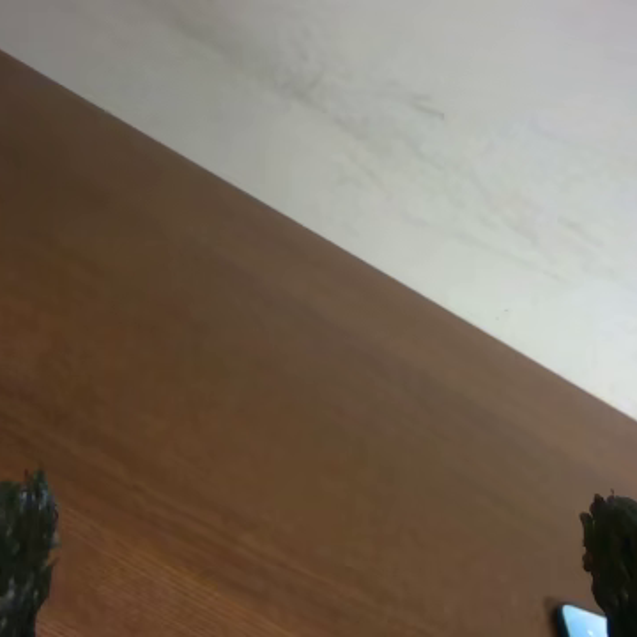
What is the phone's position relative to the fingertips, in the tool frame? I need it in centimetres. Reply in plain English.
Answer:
14.5 centimetres to the right, 24.4 centimetres down and 16.5 centimetres forward to get there.
